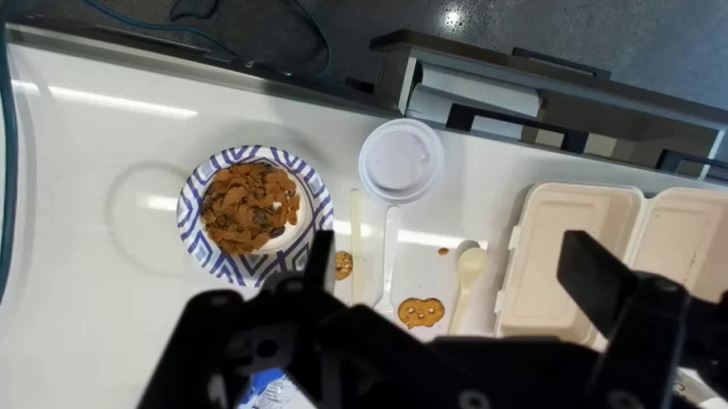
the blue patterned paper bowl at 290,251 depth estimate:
45.9cm.
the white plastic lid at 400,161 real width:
8.7cm.
